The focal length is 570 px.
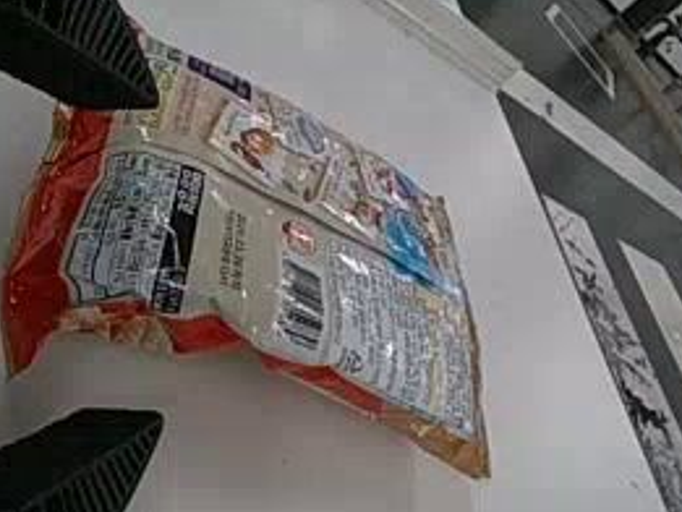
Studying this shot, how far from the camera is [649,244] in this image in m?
3.492

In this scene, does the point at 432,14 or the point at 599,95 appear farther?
the point at 599,95

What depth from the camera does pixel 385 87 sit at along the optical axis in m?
0.487

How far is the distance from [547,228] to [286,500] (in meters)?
0.402

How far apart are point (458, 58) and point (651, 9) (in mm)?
9054

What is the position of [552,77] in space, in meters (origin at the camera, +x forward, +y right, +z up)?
(4.293, 1.630, 1.380)

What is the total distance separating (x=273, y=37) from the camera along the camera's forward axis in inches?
16.42

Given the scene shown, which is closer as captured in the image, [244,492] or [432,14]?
[244,492]

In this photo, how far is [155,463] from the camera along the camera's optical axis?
0.658 ft

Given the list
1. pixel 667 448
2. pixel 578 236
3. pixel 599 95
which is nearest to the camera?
pixel 667 448

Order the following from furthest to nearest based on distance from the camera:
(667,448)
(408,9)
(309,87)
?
(667,448) > (408,9) > (309,87)

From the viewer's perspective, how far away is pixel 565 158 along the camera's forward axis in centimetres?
334.0

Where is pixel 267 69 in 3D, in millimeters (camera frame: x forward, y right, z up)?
(391, -50, 128)

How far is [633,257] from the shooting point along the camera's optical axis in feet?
10.351

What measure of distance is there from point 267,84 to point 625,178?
4264 millimetres

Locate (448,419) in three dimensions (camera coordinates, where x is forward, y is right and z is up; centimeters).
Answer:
(23.3, 4.4, -6.8)

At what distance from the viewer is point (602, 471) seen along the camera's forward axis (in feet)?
1.201

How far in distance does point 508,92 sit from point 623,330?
158.5 cm

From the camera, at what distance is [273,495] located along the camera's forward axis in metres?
0.218

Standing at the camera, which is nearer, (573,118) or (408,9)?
(408,9)

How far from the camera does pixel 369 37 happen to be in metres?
0.523

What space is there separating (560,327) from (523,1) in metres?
5.585

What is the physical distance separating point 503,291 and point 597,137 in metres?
4.248
